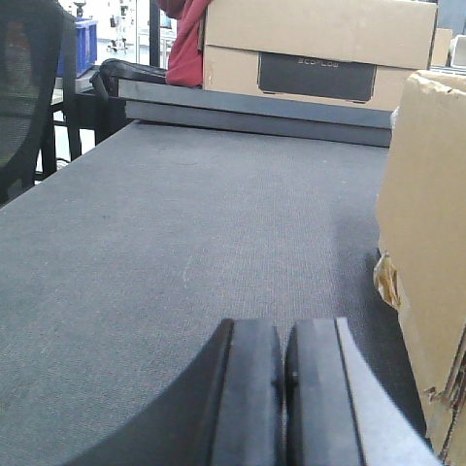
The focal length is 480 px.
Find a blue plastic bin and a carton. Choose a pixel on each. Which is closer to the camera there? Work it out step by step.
Blue plastic bin: pixel (85, 26), depth ~ 142.1 cm
Carton: pixel (340, 52), depth ~ 95.7 cm
Depths: 95.7 < 142.1
Answer: carton
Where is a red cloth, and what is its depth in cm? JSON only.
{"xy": [184, 72], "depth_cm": 94.8}
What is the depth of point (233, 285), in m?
0.439
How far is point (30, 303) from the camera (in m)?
0.381
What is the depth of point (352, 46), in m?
0.955
